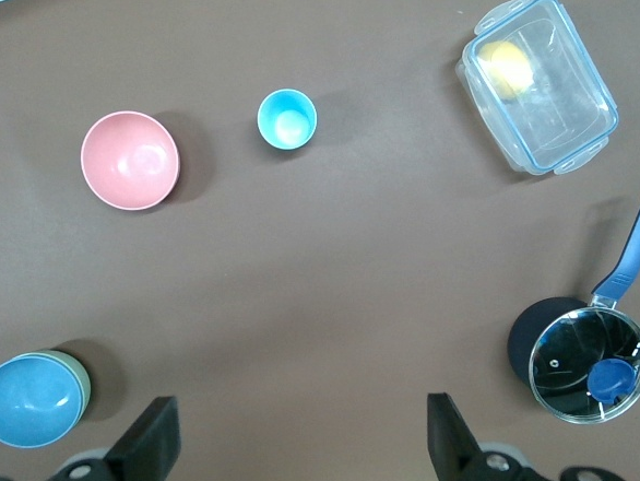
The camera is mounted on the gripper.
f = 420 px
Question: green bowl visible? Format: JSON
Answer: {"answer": true}

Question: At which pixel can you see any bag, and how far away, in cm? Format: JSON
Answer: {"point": null, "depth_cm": null}

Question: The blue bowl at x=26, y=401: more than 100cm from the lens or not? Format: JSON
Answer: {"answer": false}

